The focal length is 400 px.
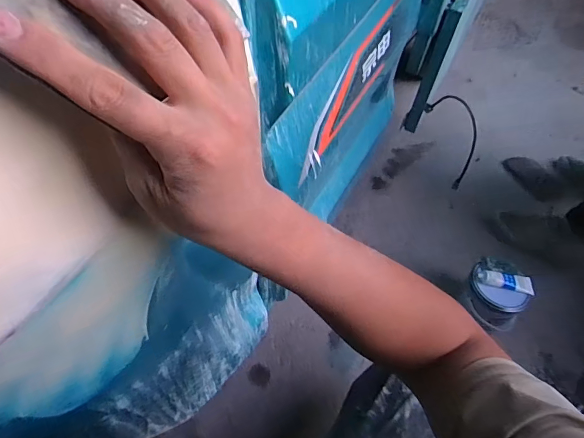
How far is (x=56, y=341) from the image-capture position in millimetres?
296

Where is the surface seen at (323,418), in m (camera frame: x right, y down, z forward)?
(0.081, 0.509, 1.030)

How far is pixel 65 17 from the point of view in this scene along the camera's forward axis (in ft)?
0.623

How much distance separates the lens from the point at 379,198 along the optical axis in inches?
58.03

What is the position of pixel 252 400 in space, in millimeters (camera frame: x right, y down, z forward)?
(-101, 462, 1033)

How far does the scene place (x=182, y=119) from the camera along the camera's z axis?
7.77 inches

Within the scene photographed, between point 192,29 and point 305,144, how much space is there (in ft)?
1.298

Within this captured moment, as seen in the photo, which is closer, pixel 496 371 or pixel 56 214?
pixel 56 214

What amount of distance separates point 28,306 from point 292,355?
34.51 inches

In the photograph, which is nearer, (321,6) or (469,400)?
(469,400)

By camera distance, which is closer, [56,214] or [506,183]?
[56,214]

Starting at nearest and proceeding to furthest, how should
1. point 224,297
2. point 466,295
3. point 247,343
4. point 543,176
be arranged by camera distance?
point 224,297
point 247,343
point 466,295
point 543,176

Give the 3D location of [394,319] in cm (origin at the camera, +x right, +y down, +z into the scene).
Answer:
(9.1, 8.9, 35.5)

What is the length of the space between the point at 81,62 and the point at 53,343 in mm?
214

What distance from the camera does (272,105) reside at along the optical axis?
1.503 feet

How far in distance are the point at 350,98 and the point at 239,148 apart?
0.522 metres

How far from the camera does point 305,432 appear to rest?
3.353 feet

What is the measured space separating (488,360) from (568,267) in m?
1.325

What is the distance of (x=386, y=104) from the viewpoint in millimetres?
1082

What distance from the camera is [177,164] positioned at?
0.660ft

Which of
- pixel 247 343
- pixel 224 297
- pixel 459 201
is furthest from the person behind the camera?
pixel 459 201

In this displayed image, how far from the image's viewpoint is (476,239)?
57.98 inches

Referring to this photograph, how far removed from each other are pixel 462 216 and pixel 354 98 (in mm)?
936
